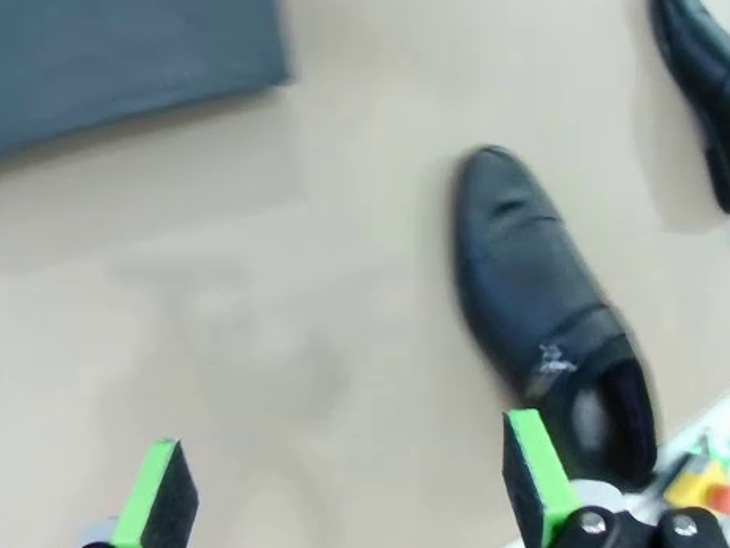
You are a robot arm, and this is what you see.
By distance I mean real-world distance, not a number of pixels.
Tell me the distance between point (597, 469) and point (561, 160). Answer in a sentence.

It comes to 24.7 cm.

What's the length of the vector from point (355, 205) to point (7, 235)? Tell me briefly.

Roughly 24.3 cm.

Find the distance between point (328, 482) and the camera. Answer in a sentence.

The camera is 38.4 cm from point (328, 482).

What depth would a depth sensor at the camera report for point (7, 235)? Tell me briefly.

Close to 33.0 cm.

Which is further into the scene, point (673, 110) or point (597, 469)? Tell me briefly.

Looks like point (673, 110).

